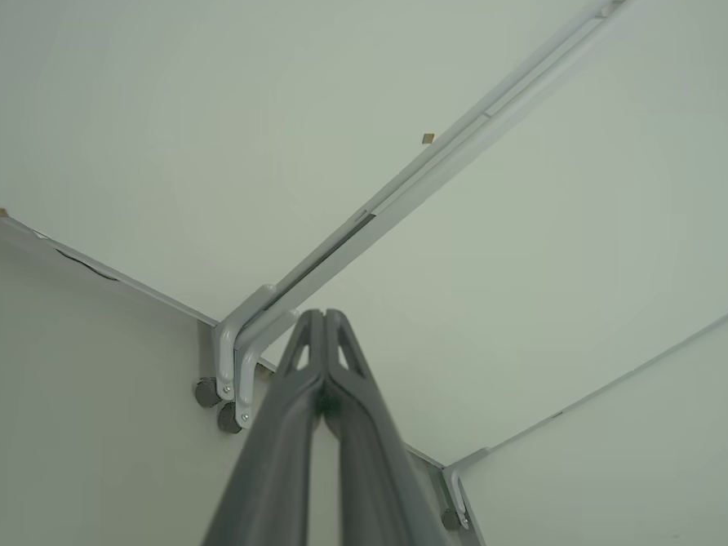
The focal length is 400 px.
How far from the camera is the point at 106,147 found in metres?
0.602

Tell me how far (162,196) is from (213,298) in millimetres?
238

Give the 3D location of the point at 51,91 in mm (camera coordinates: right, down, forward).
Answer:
(-470, -276, 537)

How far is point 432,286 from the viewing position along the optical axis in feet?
3.030

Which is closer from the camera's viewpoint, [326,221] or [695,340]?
[326,221]

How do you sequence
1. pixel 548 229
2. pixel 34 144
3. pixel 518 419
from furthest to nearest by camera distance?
pixel 518 419, pixel 548 229, pixel 34 144

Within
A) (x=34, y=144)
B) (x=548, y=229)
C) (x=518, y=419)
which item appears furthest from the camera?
(x=518, y=419)

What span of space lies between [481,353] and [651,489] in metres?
0.505

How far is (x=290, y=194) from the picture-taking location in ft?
2.336

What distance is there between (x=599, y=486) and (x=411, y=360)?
0.589 meters

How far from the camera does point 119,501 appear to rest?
55.5cm

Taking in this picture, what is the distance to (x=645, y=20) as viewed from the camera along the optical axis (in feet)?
2.152

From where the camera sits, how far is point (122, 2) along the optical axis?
49.6cm

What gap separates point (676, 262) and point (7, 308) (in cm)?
133.0

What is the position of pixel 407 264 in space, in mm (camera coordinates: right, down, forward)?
(91, -19, 874)

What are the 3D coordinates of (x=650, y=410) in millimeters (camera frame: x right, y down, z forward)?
(748, 362, 1119)

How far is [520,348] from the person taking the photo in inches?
42.54

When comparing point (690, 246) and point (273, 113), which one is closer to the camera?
point (273, 113)

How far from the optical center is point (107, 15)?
0.501m

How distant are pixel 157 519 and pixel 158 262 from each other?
0.435m

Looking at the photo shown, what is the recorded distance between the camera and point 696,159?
2.686 ft

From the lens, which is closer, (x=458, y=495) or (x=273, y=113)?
(x=273, y=113)

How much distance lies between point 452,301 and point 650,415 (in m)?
0.645
